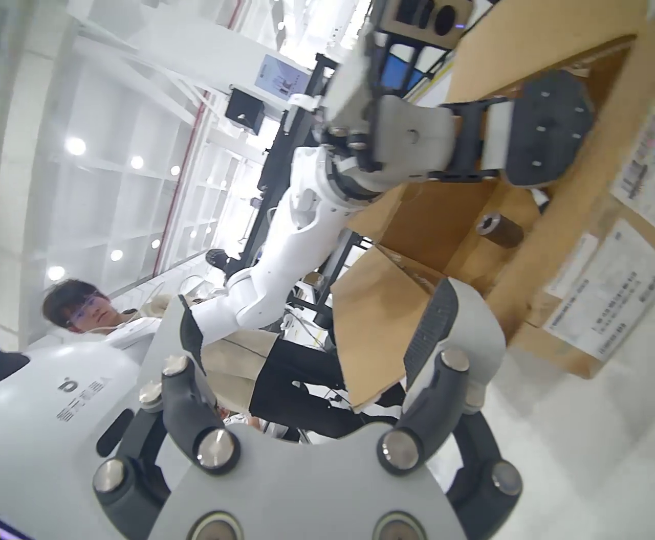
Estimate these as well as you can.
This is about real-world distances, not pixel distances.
Query: The spot at column 508, row 172 to the spot at column 160, row 190, how far? Round it.
Result: 600 cm
Query: For this image, is the spot at column 515, row 387 less than 71 cm away from the camera?
Result: Yes
Query: camera to the spot at column 418, row 411 distance pls
Round it.
Result: 7 cm
